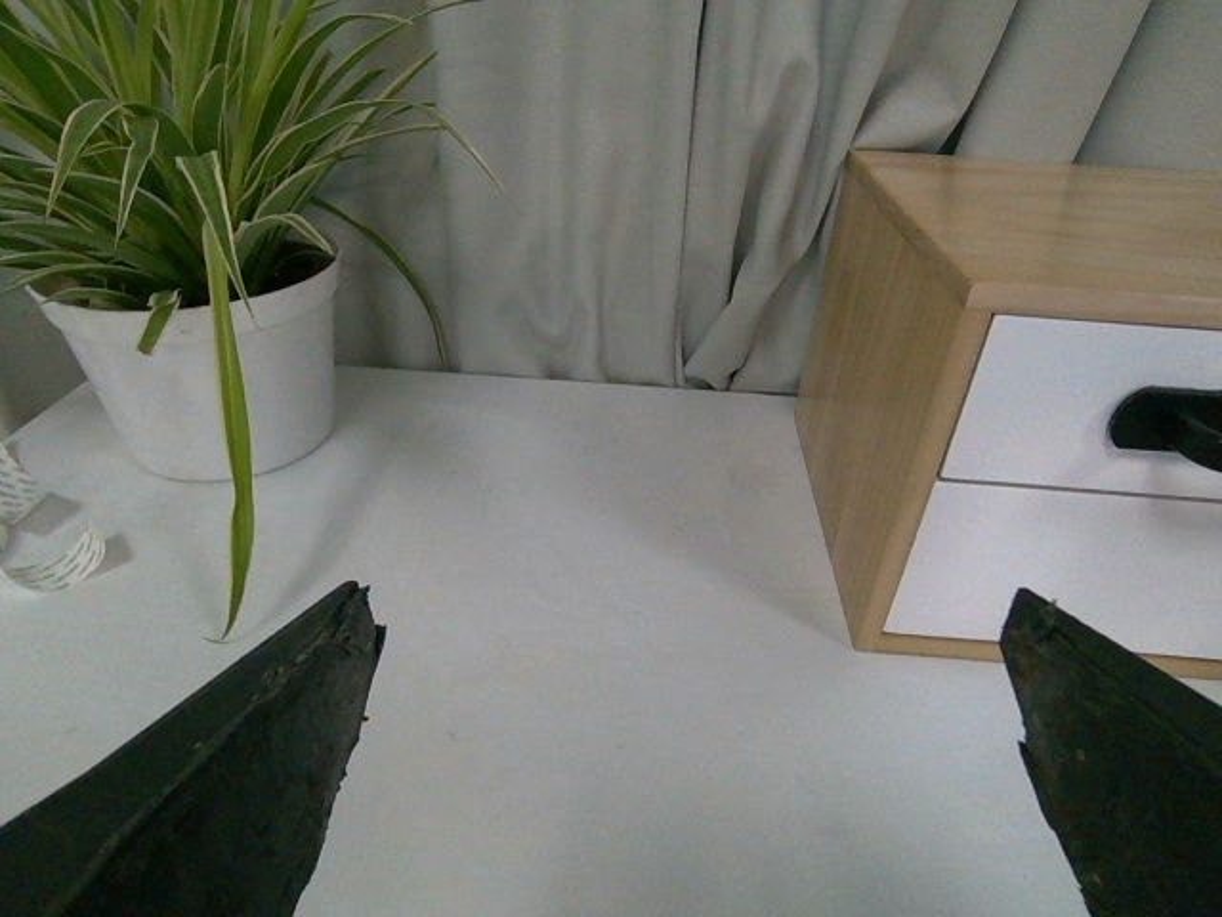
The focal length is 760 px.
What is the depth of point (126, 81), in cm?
41.1
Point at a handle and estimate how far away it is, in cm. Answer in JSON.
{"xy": [1169, 423], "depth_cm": 31.0}
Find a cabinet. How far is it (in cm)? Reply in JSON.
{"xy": [869, 383], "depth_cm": 42.0}
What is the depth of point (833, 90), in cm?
48.9
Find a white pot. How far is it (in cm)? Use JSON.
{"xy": [201, 365], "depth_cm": 44.3}
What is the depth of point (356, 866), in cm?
30.5
